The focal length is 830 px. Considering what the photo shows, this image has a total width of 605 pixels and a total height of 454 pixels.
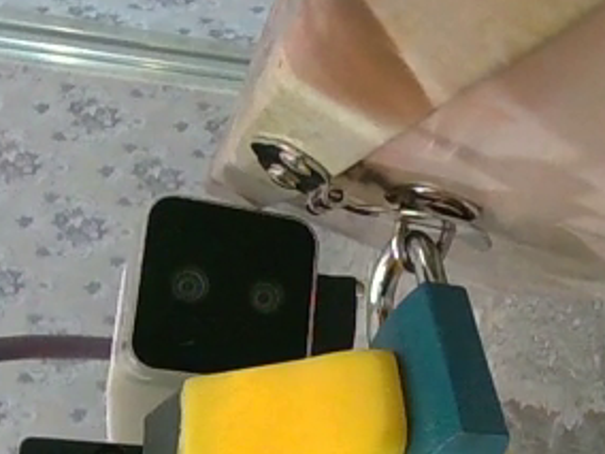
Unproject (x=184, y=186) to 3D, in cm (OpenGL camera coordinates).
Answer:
(-11.2, 3.9, -84.5)

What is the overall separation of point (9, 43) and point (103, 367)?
1.066ft

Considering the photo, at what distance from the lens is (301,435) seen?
0.357 ft

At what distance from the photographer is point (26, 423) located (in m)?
0.747

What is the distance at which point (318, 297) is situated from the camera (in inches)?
8.21

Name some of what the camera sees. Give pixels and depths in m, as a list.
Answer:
- small blue padlock (444, 386): 0.102 m

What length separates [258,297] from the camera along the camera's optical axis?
200 millimetres

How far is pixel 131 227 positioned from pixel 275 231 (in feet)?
2.080

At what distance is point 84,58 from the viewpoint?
2.827 ft

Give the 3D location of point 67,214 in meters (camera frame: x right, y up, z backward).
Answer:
(-0.216, 0.011, -0.817)

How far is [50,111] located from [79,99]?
0.100ft

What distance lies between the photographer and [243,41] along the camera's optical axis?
2.833ft

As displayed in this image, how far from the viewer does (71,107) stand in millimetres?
854

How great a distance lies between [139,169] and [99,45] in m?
0.128

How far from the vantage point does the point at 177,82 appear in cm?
87.9
